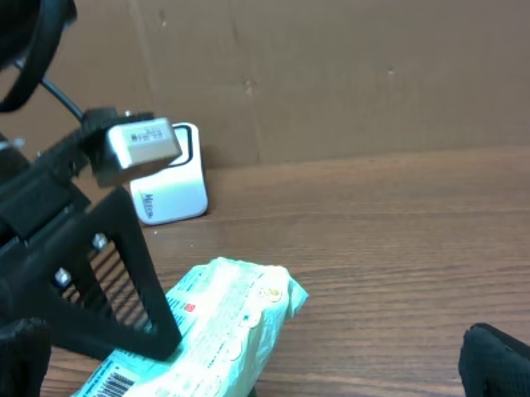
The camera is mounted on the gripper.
1. Along the approach direction, how far must the gripper still advance to reach the barcode at 107,393?
58mm.
2. Looking at the image, is the barcode at 107,393 situated on the gripper's left or right?
Left.
3. wrist cam: the barcode at 107,393 above or below the jaws' center line, how far
86mm down.
